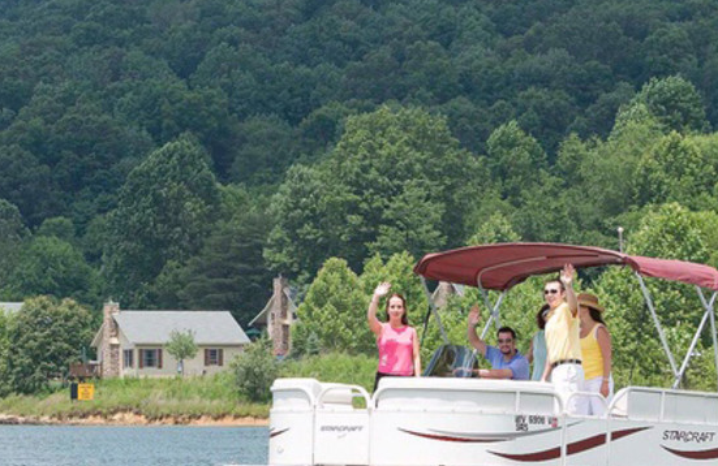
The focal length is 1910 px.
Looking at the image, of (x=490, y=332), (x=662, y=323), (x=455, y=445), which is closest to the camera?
(x=455, y=445)

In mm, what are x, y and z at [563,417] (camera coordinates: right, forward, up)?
(2412, 22615, -2176)

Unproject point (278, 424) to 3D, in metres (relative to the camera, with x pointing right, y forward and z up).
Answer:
(-0.98, 23.09, -2.33)

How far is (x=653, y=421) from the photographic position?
23.9m

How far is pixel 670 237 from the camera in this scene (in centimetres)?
7238

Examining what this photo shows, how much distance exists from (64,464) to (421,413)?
27.3m

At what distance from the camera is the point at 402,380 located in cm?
2208

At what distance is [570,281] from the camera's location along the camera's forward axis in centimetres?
2214

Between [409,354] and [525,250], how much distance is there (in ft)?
7.70

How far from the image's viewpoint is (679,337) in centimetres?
6504

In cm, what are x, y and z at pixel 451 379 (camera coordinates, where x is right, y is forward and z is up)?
(106, 2199, -169)

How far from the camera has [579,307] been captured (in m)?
23.3

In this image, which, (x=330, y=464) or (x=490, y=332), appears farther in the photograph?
(x=490, y=332)

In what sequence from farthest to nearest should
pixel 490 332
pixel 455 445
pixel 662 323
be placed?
pixel 662 323
pixel 490 332
pixel 455 445

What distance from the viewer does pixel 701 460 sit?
2476cm

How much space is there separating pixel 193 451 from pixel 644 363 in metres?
18.5

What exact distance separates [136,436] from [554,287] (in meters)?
48.6

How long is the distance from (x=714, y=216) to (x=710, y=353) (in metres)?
14.2

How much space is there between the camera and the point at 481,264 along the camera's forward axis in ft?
83.6

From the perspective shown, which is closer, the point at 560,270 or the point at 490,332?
the point at 560,270

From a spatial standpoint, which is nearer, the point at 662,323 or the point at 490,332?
the point at 490,332

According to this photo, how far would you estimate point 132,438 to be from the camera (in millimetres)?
68030

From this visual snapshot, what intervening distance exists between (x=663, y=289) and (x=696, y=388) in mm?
4651
